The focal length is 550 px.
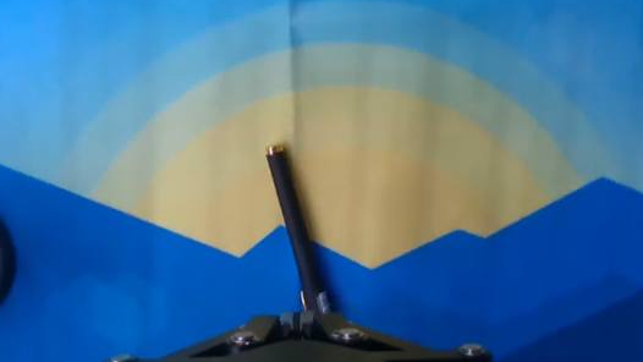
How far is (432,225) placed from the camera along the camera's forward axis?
323 mm

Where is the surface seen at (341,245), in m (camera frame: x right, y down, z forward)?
(0.012, 0.037, 0.321)

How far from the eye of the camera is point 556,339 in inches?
13.53

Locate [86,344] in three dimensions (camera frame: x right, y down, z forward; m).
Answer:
(-0.135, 0.094, 0.318)

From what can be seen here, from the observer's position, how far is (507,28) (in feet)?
1.008

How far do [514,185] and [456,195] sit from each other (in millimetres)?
34

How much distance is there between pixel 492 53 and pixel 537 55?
0.026 meters

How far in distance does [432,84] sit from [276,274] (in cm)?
13.9

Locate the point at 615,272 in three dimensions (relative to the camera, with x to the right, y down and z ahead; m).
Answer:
(0.176, 0.055, 0.339)

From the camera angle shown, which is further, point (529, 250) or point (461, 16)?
point (529, 250)

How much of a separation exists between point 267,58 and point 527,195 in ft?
0.555

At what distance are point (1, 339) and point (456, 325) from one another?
10.39 inches

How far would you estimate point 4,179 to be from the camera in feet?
0.971

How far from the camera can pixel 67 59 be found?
28.8 centimetres

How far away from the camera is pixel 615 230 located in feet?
1.096

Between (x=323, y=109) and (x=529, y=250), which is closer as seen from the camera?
(x=323, y=109)

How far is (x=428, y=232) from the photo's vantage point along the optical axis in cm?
32.4

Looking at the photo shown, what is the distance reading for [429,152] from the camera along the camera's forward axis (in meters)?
0.316

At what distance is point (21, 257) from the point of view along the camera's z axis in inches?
12.00

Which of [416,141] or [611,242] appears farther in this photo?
[611,242]

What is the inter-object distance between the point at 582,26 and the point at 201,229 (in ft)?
0.792
